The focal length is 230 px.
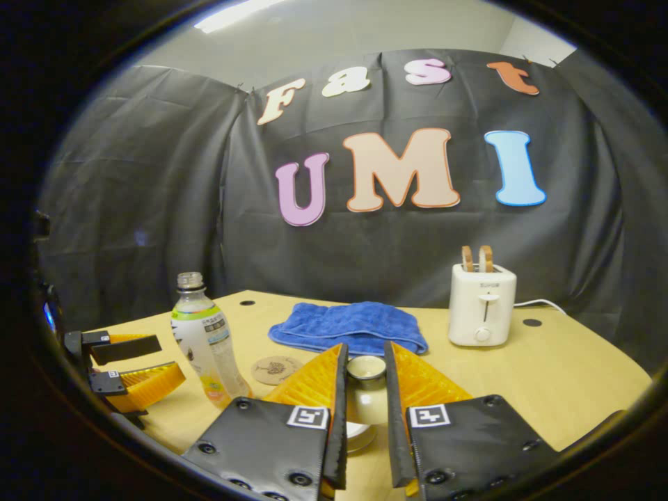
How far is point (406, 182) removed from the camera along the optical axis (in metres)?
0.700

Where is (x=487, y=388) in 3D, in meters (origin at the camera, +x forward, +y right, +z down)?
(0.220, 0.225, 0.245)

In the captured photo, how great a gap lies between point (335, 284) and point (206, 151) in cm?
101.5

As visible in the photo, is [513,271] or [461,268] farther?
[513,271]

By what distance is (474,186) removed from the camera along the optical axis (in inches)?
23.18

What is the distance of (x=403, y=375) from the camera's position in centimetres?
9.1

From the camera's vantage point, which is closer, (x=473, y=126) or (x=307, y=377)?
(x=307, y=377)

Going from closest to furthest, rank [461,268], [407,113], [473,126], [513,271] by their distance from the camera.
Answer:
[461,268] → [513,271] → [473,126] → [407,113]

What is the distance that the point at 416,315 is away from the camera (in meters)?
0.600

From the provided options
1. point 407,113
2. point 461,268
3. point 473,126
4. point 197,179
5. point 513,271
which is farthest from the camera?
point 197,179

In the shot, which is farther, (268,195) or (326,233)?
(268,195)

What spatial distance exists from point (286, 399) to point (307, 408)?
1.6 cm

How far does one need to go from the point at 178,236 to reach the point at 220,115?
82.9 cm

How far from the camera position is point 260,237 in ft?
3.268

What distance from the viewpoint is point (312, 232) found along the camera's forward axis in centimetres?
89.1

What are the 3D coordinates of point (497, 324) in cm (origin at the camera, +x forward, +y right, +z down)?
(32.6, 31.2, 16.5)

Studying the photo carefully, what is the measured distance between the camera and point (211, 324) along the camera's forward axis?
0.635 ft

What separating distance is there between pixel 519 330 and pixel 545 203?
0.435m

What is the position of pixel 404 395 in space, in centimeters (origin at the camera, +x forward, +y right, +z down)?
(7.2, 2.7, 7.0)

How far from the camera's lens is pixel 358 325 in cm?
43.9

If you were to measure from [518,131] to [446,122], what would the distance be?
10.56 inches

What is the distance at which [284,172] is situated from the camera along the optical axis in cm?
93.0

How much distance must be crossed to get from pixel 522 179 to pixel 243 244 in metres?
1.181
